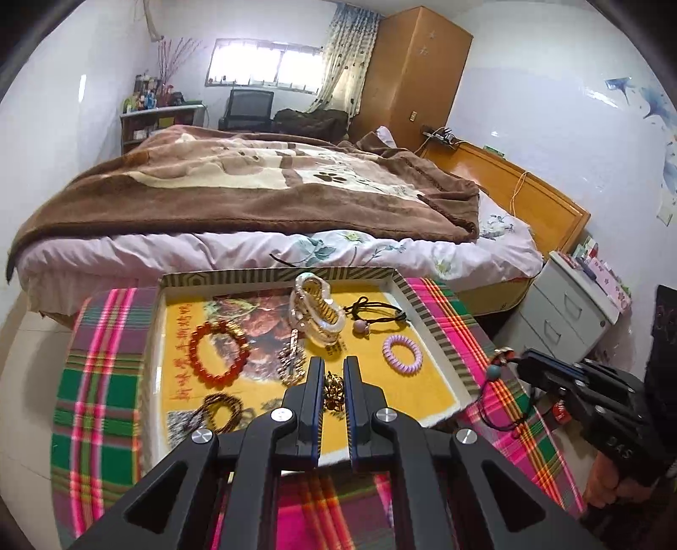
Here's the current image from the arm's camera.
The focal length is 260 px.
How far are the spot at column 276, row 346 and the spot at column 229, row 412 from each other in centimeters? Format: JSON
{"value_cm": 8.9}
From the camera, how far is the spot at column 483, row 171 in centimeters? Format: JSON
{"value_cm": 140.1}
What's the distance from my viewpoint to the spot at column 127, row 282 in centimeters? Format: JSON
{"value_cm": 39.9}
